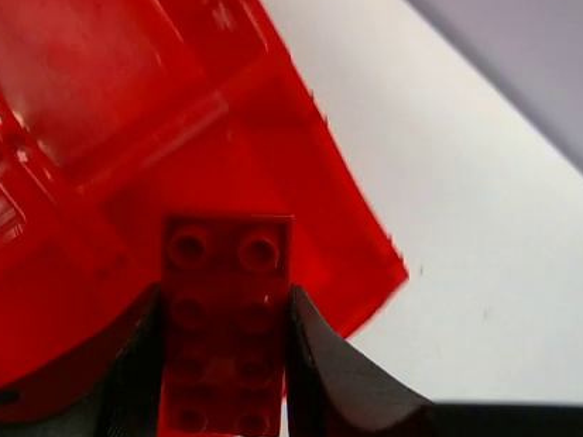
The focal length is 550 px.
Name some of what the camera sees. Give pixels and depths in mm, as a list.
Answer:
- red lego (226, 327): 132 mm

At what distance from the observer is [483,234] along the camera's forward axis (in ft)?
1.414

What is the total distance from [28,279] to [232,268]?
7.58 inches

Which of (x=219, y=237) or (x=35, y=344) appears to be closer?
(x=219, y=237)

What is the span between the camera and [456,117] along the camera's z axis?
0.403 m

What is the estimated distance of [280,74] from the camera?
0.241 meters

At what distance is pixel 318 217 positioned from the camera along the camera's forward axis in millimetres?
316

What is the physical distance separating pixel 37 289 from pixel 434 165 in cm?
27.2

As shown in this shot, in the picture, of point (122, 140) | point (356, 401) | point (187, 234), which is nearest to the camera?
point (356, 401)

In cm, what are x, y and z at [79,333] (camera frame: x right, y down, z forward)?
(-11.5, 6.3, 29.1)

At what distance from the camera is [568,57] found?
0.360 m

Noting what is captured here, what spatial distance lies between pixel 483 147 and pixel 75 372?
1.264ft

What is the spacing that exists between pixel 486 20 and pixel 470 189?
4.69 inches

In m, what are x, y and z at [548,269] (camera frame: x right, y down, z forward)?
(0.213, 0.043, 0.473)

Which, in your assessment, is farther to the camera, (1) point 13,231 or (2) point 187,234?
(1) point 13,231

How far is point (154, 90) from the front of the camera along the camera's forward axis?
29.0 centimetres

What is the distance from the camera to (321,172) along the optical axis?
279 millimetres

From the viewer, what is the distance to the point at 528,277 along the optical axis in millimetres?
462
